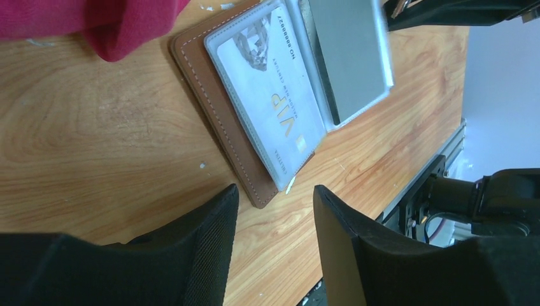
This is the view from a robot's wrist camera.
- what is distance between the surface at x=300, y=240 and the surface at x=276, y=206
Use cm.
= 4.3
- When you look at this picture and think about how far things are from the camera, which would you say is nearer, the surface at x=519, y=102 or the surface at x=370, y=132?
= surface at x=370, y=132
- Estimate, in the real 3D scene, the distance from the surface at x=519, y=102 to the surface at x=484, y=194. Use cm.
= 33.5
